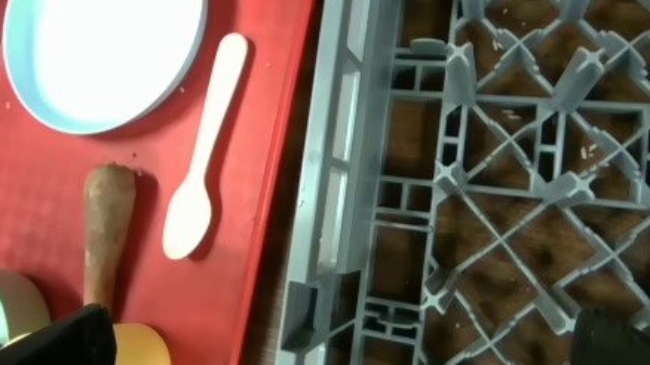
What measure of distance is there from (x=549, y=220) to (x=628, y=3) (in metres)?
0.131

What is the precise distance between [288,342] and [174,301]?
15.3cm

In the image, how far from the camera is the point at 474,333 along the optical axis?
27.0 centimetres

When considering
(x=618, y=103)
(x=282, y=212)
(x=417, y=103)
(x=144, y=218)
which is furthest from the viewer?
(x=144, y=218)

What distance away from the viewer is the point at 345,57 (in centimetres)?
22.2

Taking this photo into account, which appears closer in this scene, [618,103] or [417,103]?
[618,103]

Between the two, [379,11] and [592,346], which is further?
[379,11]

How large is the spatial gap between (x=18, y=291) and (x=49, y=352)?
32.7cm

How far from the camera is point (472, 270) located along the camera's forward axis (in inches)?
10.79

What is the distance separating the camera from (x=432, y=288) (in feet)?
0.793

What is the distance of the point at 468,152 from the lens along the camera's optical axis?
0.276 metres

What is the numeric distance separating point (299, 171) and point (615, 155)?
0.597 ft

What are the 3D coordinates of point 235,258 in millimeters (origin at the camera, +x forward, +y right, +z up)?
(326, -59, -50)

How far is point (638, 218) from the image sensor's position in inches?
9.70

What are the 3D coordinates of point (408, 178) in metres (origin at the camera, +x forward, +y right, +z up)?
(0.280, 0.049, 0.002)

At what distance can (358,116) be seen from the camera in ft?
0.808

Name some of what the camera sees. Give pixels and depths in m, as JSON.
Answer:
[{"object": "grey pegged rack", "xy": [542, 110], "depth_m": 0.260}]

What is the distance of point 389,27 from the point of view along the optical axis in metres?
0.276
